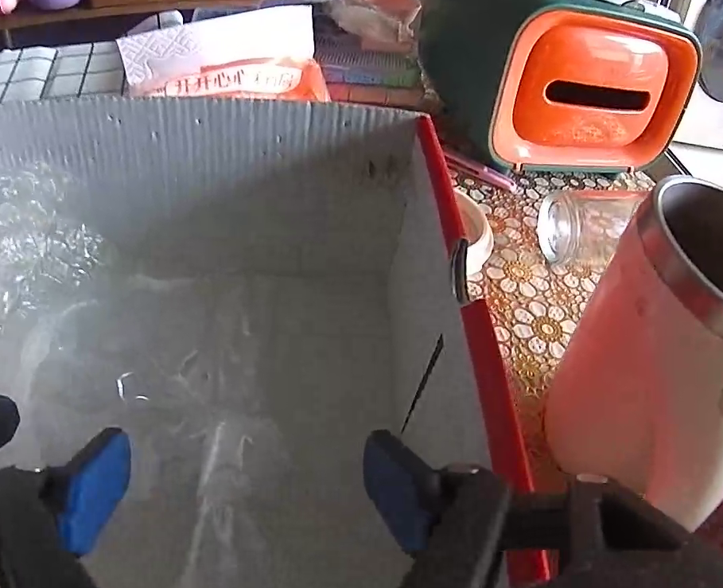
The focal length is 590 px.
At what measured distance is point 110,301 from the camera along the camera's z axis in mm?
295

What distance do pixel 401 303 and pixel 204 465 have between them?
0.120m

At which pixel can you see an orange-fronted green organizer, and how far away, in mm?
(573, 79), 373 mm

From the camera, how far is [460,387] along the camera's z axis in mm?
190

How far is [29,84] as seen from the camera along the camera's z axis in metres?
0.450

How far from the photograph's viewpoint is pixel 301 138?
0.269 m

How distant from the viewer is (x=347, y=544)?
9.10 inches

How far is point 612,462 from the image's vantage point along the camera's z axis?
8.50 inches

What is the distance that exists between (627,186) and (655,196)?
11.44 inches

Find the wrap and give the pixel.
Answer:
(9, 255)

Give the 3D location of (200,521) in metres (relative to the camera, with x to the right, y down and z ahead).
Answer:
(-0.064, 0.094, 0.226)

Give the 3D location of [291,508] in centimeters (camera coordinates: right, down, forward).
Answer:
(-2.7, 9.0, 23.8)

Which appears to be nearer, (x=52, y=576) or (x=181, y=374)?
(x=52, y=576)

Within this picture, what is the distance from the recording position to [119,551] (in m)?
0.209

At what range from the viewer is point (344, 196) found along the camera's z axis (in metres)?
0.292

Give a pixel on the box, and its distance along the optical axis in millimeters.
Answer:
(263,143), 269 millimeters

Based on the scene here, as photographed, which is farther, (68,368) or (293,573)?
(68,368)

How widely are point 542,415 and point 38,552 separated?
270mm

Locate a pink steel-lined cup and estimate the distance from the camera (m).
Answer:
(693,342), 0.178 m

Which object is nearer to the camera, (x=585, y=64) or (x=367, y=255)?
(x=367, y=255)

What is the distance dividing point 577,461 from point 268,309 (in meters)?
0.173
